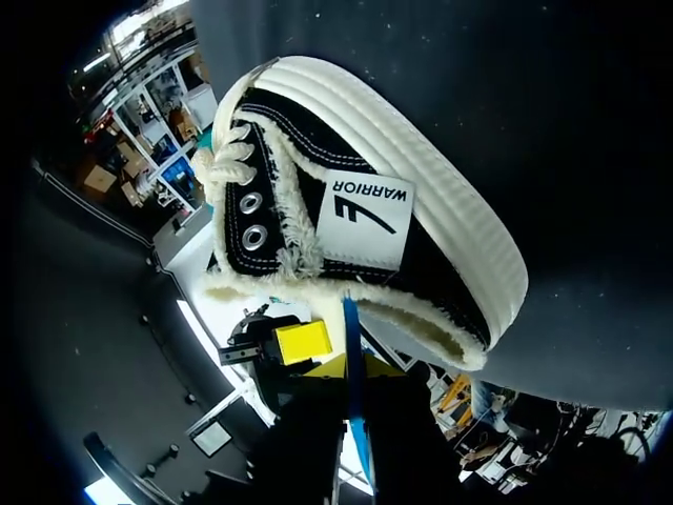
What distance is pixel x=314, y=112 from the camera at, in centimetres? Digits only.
8.3
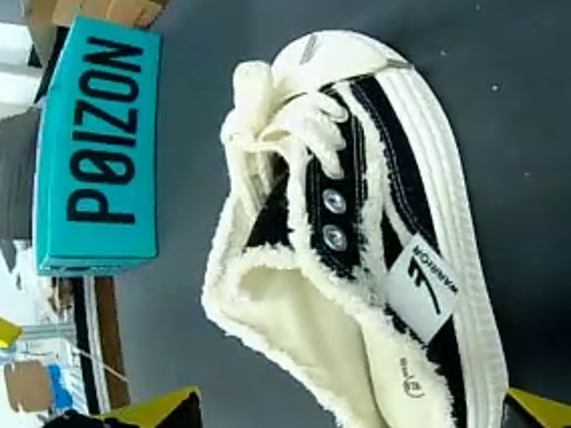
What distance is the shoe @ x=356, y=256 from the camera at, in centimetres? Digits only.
15.6
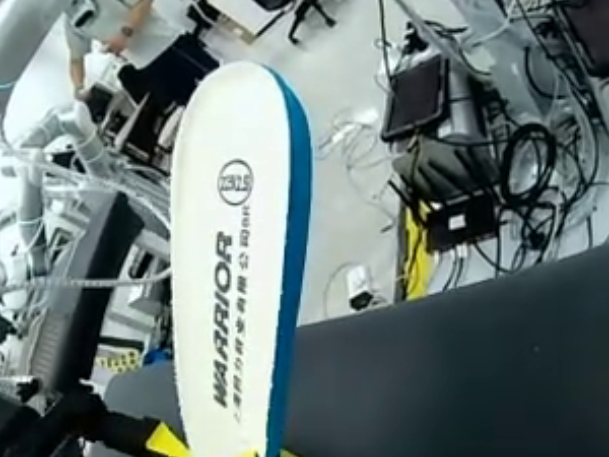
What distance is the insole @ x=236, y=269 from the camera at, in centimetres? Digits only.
10.5
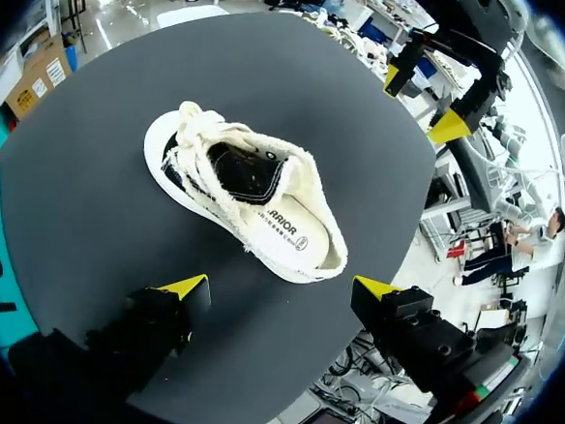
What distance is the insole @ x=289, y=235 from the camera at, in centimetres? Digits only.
21.1
